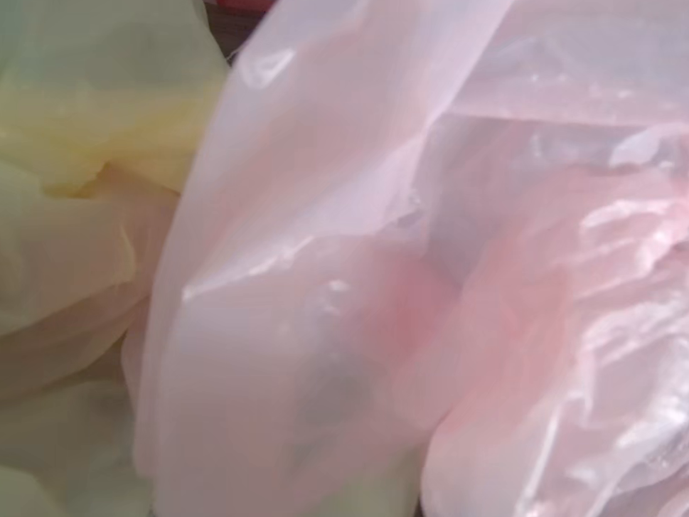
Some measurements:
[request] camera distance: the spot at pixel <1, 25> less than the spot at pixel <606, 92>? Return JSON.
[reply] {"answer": false}
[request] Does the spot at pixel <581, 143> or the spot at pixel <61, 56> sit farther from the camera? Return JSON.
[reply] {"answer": "spot at pixel <61, 56>"}
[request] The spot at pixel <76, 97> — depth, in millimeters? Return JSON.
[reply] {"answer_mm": 139}
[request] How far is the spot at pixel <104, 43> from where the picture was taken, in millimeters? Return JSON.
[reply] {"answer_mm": 144}
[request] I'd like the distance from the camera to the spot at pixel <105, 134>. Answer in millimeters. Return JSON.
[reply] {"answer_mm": 147}
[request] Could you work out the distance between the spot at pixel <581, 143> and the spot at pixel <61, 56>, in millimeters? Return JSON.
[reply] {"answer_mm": 131}
